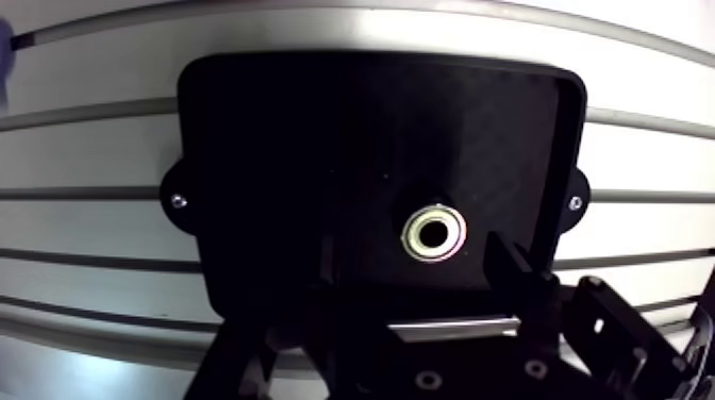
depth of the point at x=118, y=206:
22 centimetres
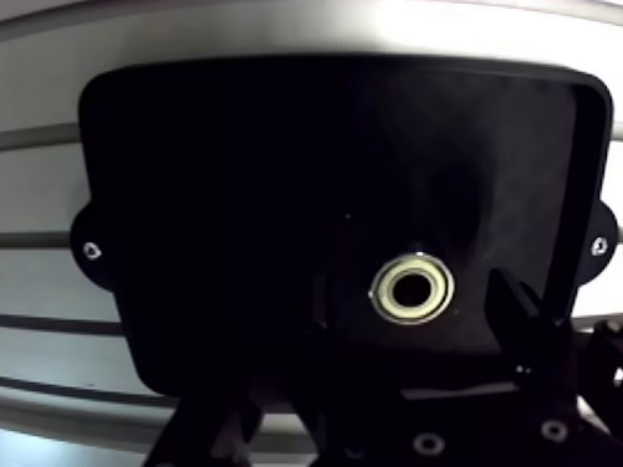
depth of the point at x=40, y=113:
18 centimetres
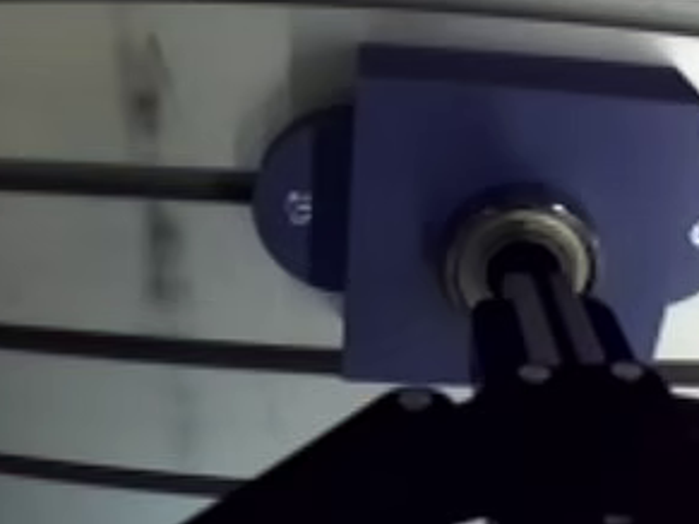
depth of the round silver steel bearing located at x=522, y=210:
19 centimetres
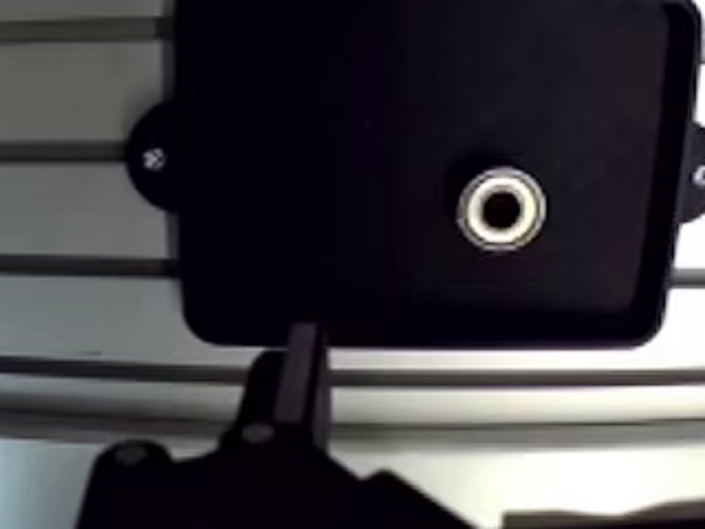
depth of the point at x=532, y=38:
31 centimetres
